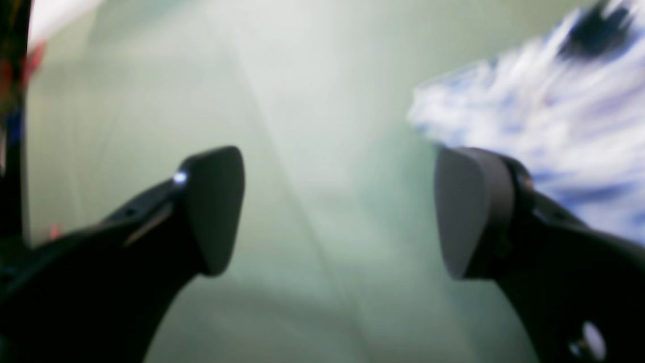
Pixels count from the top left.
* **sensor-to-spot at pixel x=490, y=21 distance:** 26 cm
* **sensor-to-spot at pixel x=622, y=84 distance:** 21 cm
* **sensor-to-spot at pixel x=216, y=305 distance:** 28 cm
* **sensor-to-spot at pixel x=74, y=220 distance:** 38 cm
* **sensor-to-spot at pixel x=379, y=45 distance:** 30 cm
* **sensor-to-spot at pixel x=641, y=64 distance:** 21 cm
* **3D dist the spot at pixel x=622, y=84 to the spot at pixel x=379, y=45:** 19 cm
